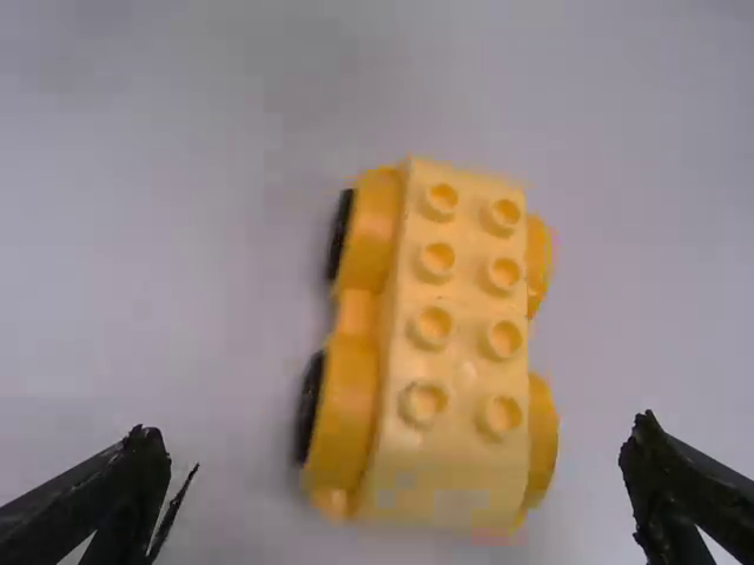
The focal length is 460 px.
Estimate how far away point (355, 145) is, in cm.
16.1
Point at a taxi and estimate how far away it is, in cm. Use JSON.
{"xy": [454, 341], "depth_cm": 9.8}
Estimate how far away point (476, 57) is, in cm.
19.4
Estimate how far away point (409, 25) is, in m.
0.19
